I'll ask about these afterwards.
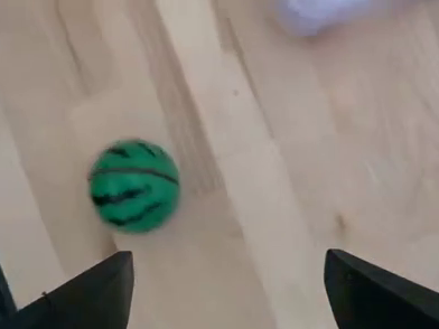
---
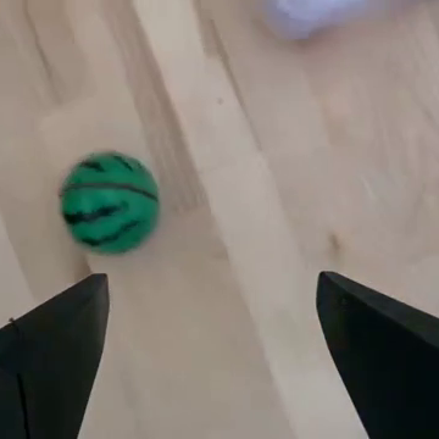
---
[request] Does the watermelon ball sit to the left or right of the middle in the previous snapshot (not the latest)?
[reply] left
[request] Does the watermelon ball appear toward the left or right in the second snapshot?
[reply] left
